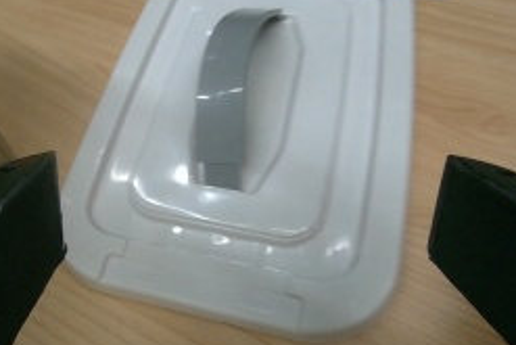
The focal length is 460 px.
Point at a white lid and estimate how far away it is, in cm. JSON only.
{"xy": [270, 256], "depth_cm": 20.8}
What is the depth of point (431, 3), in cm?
28.5
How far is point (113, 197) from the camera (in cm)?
23.6
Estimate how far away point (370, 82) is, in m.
0.250
